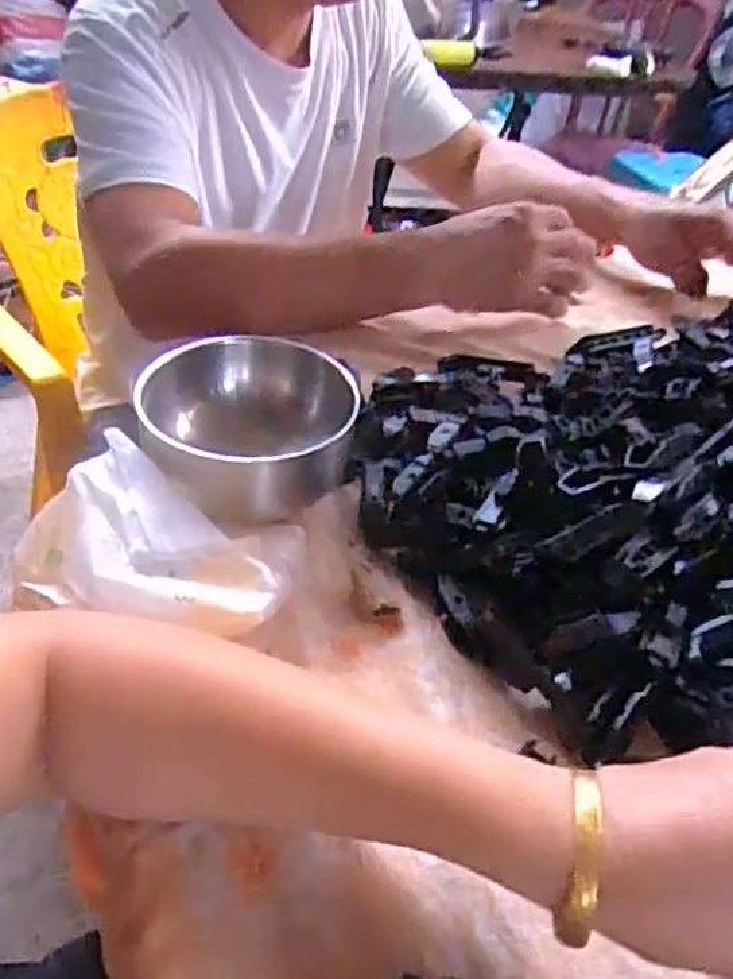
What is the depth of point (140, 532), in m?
0.37
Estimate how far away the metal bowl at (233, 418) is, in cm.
45.4
